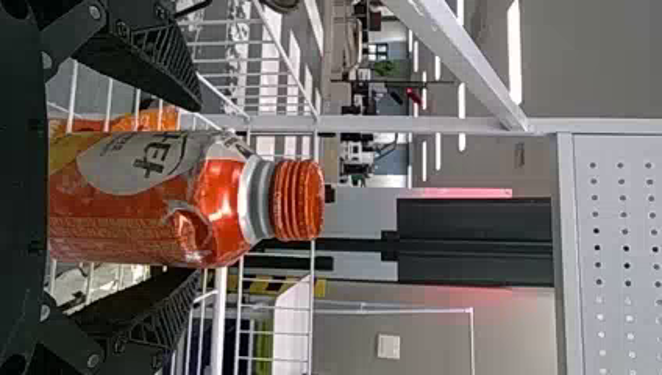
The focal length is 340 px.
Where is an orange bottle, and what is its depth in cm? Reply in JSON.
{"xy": [169, 199], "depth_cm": 13.1}
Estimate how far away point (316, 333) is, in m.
1.938
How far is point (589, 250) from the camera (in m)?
0.318
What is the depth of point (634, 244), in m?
0.315
